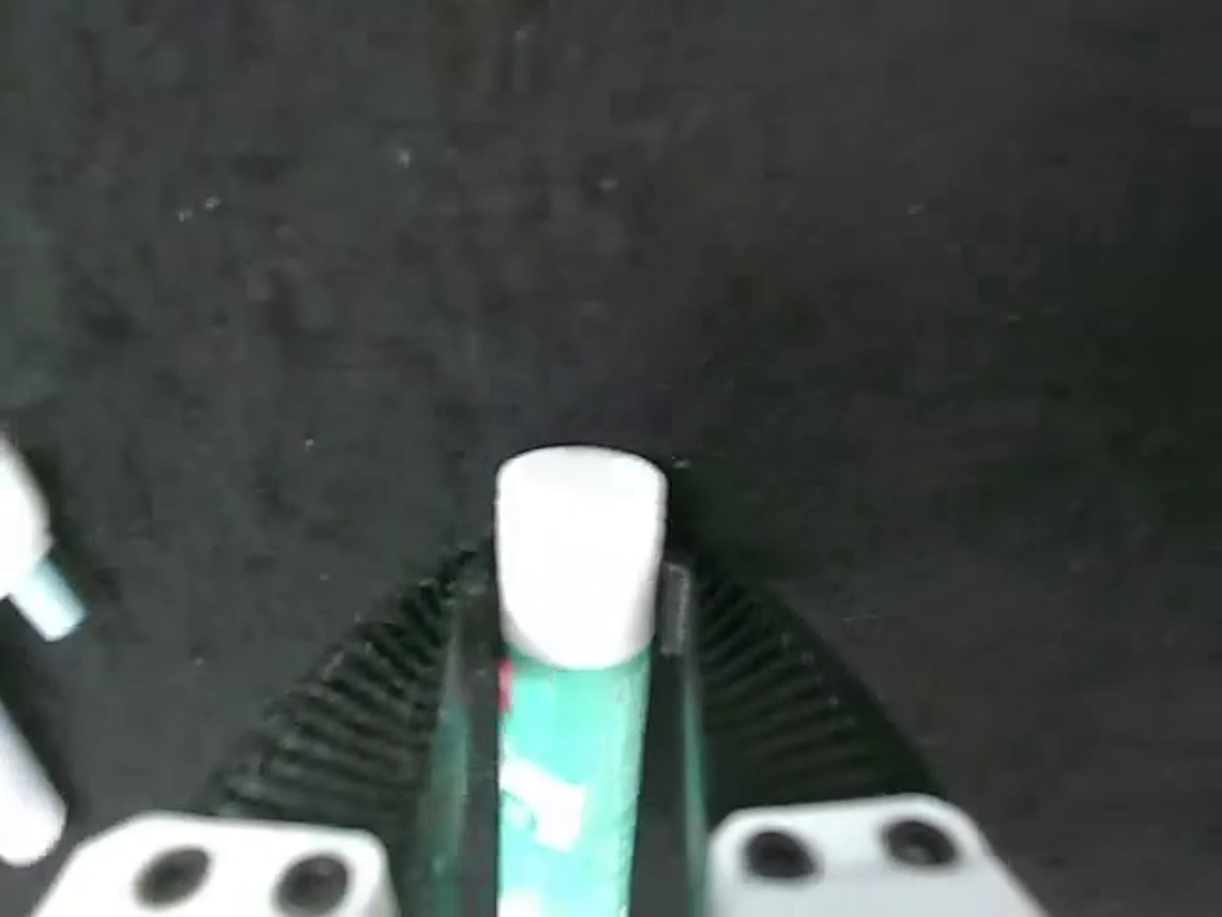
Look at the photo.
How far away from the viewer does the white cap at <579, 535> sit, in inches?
4.3 inches
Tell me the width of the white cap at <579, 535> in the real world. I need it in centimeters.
2.2 centimeters
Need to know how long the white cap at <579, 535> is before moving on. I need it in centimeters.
3.0 centimeters
